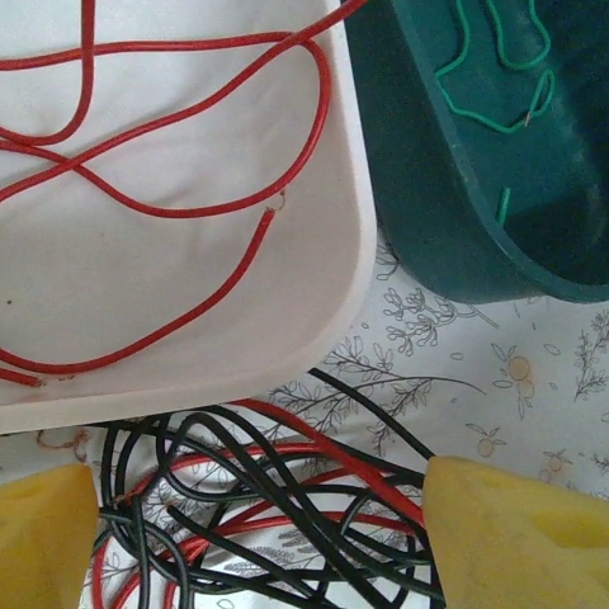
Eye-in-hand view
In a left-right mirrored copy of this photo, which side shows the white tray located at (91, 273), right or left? Right
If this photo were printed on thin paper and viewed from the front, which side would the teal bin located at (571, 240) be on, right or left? Right
